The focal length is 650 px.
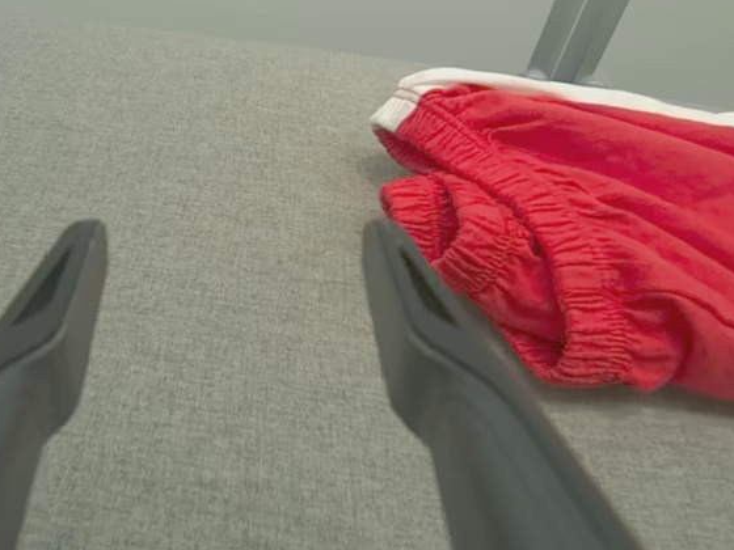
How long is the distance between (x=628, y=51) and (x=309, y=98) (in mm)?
555

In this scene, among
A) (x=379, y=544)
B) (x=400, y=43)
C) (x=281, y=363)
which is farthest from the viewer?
(x=400, y=43)

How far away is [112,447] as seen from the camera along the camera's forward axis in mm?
168

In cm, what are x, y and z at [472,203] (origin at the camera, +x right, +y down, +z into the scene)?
(3.4, -2.4, 22.0)

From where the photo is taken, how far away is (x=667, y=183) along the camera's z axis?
0.25 meters

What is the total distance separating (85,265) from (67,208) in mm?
157

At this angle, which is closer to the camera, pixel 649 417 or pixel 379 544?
pixel 379 544

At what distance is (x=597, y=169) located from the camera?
250 mm

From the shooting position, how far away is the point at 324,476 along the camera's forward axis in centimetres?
18.0

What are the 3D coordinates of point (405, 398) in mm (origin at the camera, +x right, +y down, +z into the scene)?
(5, 16, 88)

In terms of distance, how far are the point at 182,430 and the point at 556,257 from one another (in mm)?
121

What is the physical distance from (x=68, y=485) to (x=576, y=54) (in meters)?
0.74

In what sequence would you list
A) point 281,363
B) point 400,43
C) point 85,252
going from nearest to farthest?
point 85,252 → point 281,363 → point 400,43

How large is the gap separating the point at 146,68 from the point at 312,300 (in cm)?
18.7

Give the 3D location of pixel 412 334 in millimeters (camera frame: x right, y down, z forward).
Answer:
(5, 7, 85)

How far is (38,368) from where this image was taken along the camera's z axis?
72 millimetres

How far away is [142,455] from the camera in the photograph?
0.17m

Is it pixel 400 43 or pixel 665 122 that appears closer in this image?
pixel 665 122

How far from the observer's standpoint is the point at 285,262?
23.0 cm

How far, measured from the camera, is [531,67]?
0.75m

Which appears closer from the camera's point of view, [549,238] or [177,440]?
[177,440]

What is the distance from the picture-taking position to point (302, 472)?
0.18 m

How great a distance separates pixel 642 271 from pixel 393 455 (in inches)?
3.55
